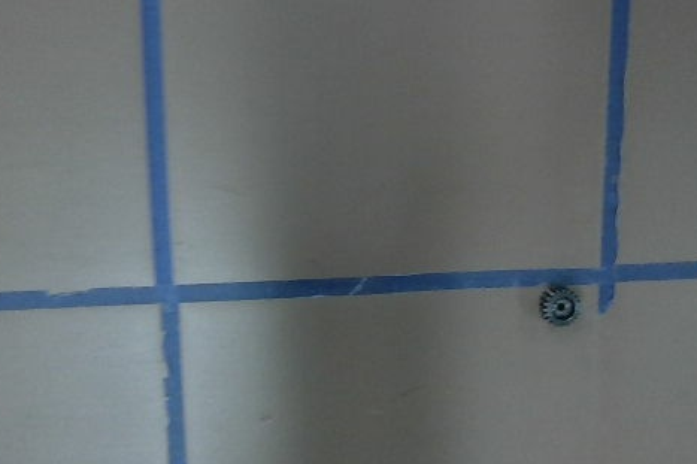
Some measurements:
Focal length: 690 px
> open gripper how much for the gear?
a. 22 mm b. 12 mm
a
